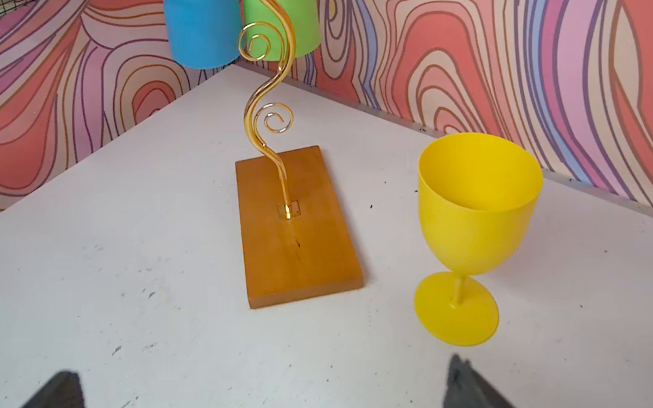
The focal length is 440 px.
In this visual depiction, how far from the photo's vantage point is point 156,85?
2.558 ft

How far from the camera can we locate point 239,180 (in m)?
0.570

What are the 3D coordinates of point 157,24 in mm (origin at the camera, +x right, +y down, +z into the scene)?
(-312, -308, 728)

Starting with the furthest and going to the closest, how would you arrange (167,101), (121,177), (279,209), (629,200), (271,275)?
(167,101)
(121,177)
(629,200)
(279,209)
(271,275)

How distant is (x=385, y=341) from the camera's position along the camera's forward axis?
0.441m

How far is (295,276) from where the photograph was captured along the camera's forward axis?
0.467m

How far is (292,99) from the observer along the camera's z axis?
73.7 centimetres

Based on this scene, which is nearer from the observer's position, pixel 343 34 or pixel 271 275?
pixel 271 275

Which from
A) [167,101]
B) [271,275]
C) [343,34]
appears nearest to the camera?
[271,275]

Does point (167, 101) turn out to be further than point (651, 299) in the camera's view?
Yes

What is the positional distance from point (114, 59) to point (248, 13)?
0.432 metres

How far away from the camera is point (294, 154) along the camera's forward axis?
23.62 inches

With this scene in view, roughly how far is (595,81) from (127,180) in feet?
1.994

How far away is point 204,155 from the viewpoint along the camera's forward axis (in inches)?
25.29

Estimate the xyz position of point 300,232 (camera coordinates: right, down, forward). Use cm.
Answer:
(-3.5, 2.8, 50.5)

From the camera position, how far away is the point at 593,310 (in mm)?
461

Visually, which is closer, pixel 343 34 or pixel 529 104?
pixel 529 104

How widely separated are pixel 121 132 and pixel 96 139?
50 mm

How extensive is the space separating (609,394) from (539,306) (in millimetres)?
79

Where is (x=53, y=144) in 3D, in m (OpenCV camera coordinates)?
(-0.463, -0.093, 0.664)

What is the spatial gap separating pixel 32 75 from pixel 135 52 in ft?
0.589

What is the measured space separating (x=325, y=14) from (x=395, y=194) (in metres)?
0.312

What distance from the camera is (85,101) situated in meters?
0.678
